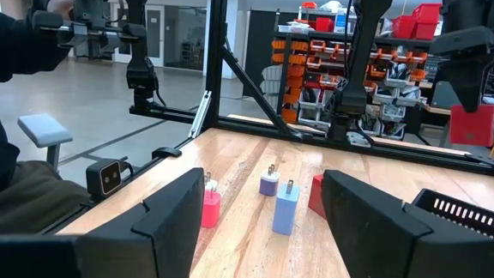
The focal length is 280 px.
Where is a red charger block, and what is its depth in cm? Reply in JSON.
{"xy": [314, 206], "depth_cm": 44.7}
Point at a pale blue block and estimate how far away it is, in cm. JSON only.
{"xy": [287, 199], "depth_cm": 37.4}
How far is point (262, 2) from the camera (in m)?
4.311
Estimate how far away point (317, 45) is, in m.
2.305
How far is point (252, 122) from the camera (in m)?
0.838
